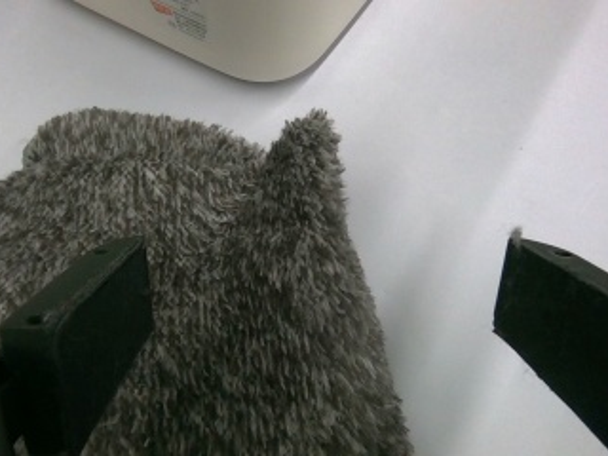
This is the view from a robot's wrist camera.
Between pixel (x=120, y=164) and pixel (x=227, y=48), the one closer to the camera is pixel (x=120, y=164).
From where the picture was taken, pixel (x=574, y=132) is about 18.3cm away.
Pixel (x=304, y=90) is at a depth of 19.0cm.
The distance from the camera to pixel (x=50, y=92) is 18.9cm.
